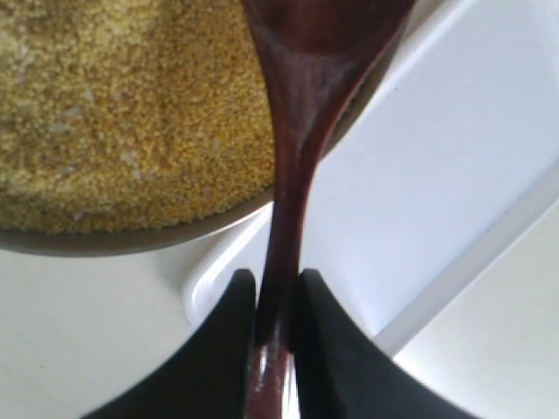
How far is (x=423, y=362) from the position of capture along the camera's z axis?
0.372m

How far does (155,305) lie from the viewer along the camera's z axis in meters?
0.229

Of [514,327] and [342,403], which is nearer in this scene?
[342,403]

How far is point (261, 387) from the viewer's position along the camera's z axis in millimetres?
108

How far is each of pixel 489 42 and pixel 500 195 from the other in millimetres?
114

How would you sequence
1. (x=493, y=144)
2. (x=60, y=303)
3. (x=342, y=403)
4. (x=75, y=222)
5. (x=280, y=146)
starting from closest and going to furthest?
(x=342, y=403), (x=280, y=146), (x=75, y=222), (x=60, y=303), (x=493, y=144)

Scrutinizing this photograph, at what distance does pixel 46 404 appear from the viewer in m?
0.233

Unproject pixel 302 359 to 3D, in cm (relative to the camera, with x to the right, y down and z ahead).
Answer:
(0.6, 4.0, 10.4)

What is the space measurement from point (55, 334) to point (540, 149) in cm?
30.9

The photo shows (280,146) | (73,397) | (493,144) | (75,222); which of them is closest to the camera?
(280,146)

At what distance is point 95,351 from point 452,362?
12.24 inches

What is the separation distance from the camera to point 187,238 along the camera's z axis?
0.434ft

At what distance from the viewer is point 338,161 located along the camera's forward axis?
22.8cm

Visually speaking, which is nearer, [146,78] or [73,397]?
[146,78]

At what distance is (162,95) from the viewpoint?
0.393 feet

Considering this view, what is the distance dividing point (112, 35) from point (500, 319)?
1.310 ft

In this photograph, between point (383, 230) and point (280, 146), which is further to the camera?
point (383, 230)

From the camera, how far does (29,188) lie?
0.113 metres

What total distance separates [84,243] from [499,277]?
33.0cm

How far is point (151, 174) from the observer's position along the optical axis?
0.408 feet

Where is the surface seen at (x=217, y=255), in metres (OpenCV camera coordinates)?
(-0.031, 0.033, 0.223)

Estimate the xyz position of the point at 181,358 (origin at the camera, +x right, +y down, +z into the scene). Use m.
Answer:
(-0.017, 0.029, 0.075)
